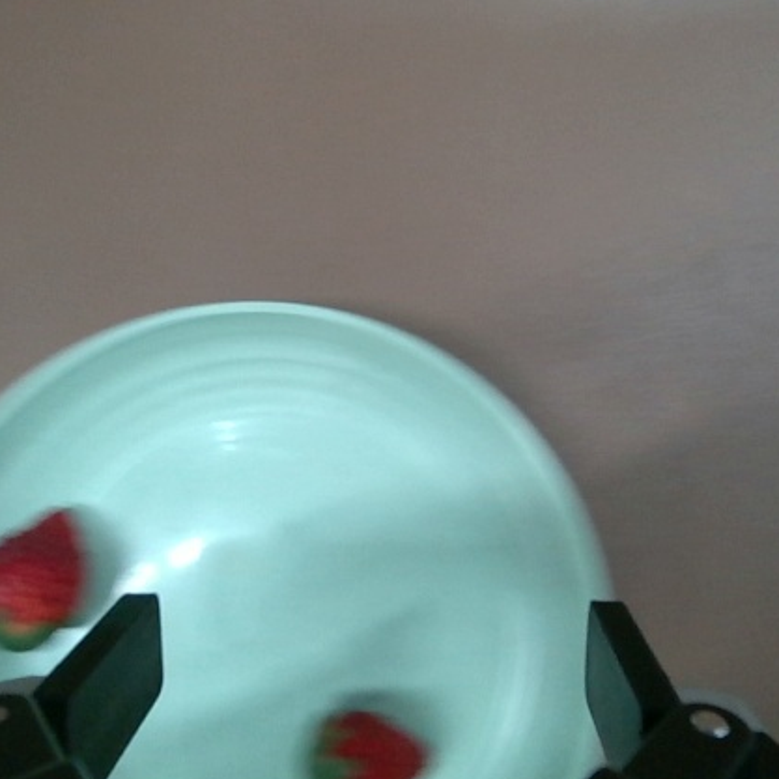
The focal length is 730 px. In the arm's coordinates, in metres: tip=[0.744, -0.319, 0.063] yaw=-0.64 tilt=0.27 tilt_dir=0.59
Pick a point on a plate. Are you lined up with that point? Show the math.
Plate: at (354, 531)
Spot straight below the gripper: (371, 600)
Error right in the image: about -0.005 m
Error up in the image: about 0.020 m
Image right, in the arm's axes = (cos(yaw), sin(yaw)) = (cos(-0.64), sin(-0.64)) = (0.802, -0.597)
Image up, in the arm's axes = (-sin(yaw), cos(yaw)) = (0.597, 0.802)
Move = error right * image right + error up * image up = -0.005 * (0.802, -0.597) + 0.020 * (0.597, 0.802) = (0.008, 0.019) m
Target = tip + move = (0.744, -0.319) + (0.008, 0.019) = (0.752, -0.300) m
Length of the move = sqrt(0.008^2 + 0.019^2) = 0.021 m
Lined up (within 0.02 m)? 0.021 >= 0.02, so no
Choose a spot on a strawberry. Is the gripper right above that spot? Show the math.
Strawberry: at (27, 581)
Spot straight below the gripper: (371, 600)
Error right in the image: about -0.093 m
Error up in the image: about 0.011 m
Image right, in the arm's axes = (cos(yaw), sin(yaw)) = (cos(-0.64), sin(-0.64)) = (0.802, -0.597)
Image up, in the arm's axes = (-sin(yaw), cos(yaw)) = (0.597, 0.802)
Move = error right * image right + error up * image up = -0.093 * (0.802, -0.597) + 0.011 * (0.597, 0.802) = (-0.068, 0.064) m
Target = tip + move = (0.744, -0.319) + (-0.068, 0.064) = (0.676, -0.255) m
Length of the move = sqrt((-0.068)^2 + 0.064^2) = 0.093 m
Lined up (within 0.02 m)? 0.093 >= 0.02, so no
